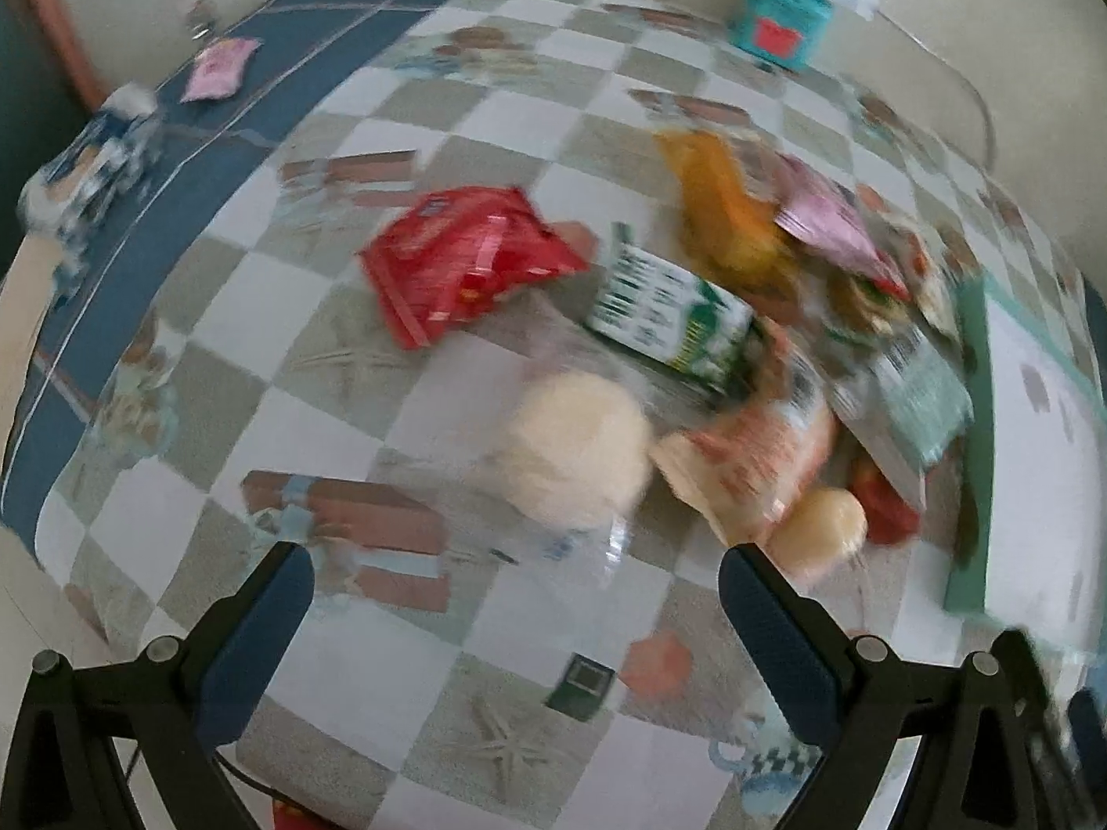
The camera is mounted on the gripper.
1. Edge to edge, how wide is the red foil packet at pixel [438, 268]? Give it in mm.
79 mm
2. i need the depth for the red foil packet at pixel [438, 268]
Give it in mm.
189 mm
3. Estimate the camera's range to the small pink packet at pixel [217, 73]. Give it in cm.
27.4 cm
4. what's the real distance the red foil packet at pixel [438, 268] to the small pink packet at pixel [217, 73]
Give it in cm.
32.7 cm
